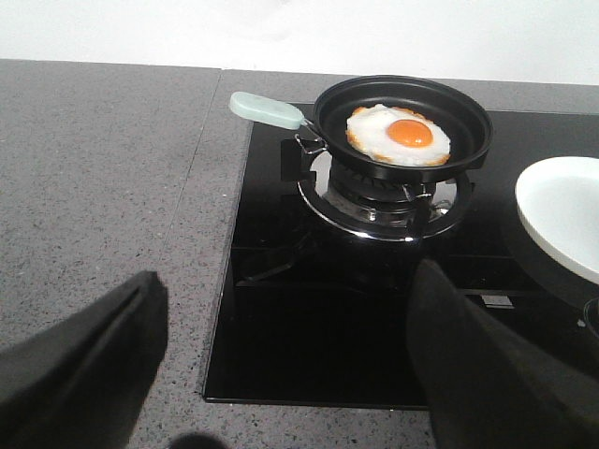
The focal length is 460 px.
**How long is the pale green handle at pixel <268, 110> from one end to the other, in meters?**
0.069 meters.

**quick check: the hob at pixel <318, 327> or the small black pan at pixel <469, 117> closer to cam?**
The hob.

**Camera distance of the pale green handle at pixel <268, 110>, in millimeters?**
383 millimeters.

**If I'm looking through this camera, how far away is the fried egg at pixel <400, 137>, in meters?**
0.420 meters.

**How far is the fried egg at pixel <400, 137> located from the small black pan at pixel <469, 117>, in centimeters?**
7.7 centimeters.

